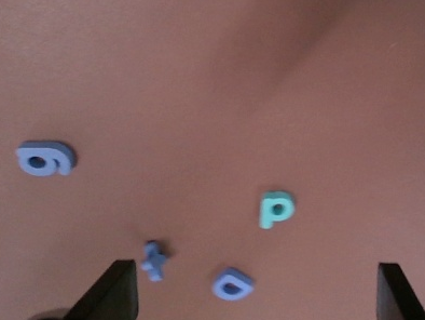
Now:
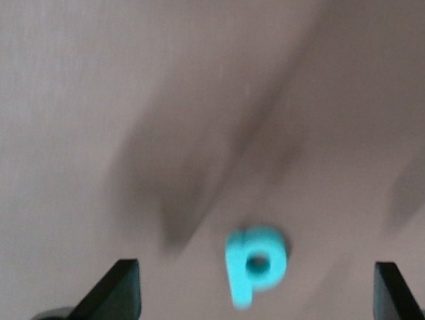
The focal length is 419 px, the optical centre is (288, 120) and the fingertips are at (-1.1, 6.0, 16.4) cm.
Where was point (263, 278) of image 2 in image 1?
[280, 216]
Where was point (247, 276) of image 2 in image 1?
[272, 213]
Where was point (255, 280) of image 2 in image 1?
[275, 216]
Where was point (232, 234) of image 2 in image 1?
[267, 193]
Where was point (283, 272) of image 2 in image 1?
[290, 214]
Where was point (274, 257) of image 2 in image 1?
[287, 206]
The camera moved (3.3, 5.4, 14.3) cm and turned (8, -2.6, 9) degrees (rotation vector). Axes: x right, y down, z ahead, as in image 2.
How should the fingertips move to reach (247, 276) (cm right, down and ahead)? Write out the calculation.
In image 1: (272, 213)
Lens distortion: small
Without the rotation = (272, 213) rotated by (-8, 2.6, -9) degrees = (311, 276)
Shift in x = 311 - 247 = 64 px
Pixels from centre = 311 - 288 = 23 px
Depth = (focal length * move right - pixels from centre * move ahead) / shift = (419 * 3.3 - 23 * 14.3) / 64 = (1382.7 - 328.9) / 64 = 1053.8 / 64 = 16.5 cm
Right of the camera = (x - centre x) * depth / focal length = (247 - 288) * 16.5 / 419 = -1.6 cm
Down from the camera = (y - centre y) * depth / focal length = (276 - 120) * 16.5 / 419 = 6.1 cm
Offset = (right, down, depth) - fingertips = (-1.6, 6.1, 16.5) - (-1.1, 6.0, 16.4) = (-0.5, 0.1, 0.1) cm
Between the fingers? yes
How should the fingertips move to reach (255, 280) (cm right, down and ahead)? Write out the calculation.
In image 1: (275, 216)
Lens distortion: small
Without the rotation = (275, 216) rotated by (-8, 2.6, -9) degrees = (314, 279)
Shift in x = 314 - 255 = 59 px
Pixels from centre = 314 - 288 = 26 px
Depth = (focal length * move right - pixels from centre * move ahead) / shift = (419 * 3.3 - 26 * 14.3) / 59 = (1382.7 - 371.8) / 59 = 1010.9 / 59 = 17.1 cm
Right of the camera = (x - centre x) * depth / focal length = (255 - 288) * 17.1 / 419 = -1.3 cm
Down from the camera = (y - centre y) * depth / focal length = (280 - 120) * 17.1 / 419 = 6.5 cm
Offset = (right, down, depth) - fingertips = (-1.3, 6.5, 17.1) - (-1.1, 6.0, 16.4) = (-0.2, 0.5, 0.7) cm
Between the fingers? maybe
